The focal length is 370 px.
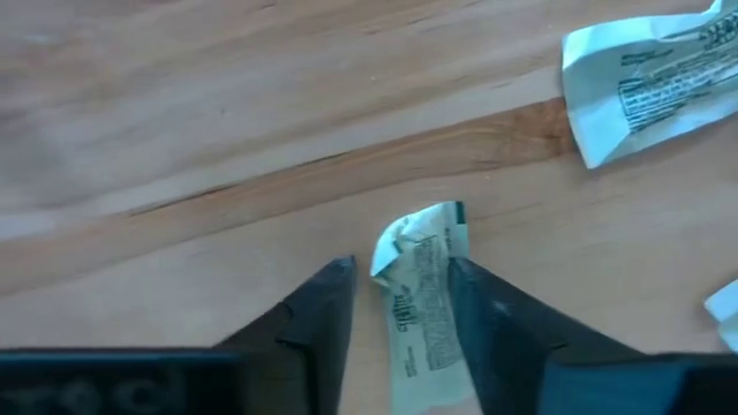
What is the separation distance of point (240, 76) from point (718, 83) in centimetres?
10.9

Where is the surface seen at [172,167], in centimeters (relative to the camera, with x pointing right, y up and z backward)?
(-5.1, 1.1, -9.5)

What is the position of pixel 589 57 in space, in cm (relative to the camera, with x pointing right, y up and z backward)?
(4.9, 3.5, -8.3)

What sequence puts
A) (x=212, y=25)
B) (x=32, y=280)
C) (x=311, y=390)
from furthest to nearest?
1. (x=32, y=280)
2. (x=212, y=25)
3. (x=311, y=390)

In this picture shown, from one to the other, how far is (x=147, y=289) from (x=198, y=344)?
2.2 cm

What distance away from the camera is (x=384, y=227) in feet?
0.33

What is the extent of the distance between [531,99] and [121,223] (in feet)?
0.36

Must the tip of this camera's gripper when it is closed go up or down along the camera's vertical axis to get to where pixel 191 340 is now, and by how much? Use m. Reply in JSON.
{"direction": "down", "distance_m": 0.020}

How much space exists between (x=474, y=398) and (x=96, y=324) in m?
0.12

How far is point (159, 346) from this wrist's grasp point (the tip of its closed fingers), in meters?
0.08

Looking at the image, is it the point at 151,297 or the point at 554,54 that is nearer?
the point at 554,54

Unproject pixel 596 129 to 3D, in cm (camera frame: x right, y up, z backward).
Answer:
(5.4, 2.0, -8.9)

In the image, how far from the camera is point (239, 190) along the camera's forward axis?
97 mm

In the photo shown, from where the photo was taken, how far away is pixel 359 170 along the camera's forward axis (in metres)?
0.10

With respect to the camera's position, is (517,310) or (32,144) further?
(32,144)

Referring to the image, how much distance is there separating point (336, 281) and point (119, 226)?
0.208 ft

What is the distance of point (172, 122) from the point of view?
0.09 meters

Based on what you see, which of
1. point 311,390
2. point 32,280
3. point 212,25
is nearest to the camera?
point 311,390

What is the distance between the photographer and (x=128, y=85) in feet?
0.29

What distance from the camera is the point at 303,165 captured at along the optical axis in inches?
3.71

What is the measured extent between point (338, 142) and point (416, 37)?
3.0 cm

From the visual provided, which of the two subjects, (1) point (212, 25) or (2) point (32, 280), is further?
(2) point (32, 280)

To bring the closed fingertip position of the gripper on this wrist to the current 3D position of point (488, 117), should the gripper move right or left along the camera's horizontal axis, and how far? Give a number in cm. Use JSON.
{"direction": "right", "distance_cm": 1.8}

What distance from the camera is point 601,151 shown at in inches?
3.57

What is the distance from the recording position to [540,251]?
101mm

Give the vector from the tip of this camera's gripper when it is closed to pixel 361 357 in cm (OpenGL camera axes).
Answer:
(-1.3, -2.6, -0.5)

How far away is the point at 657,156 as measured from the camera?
0.09 m
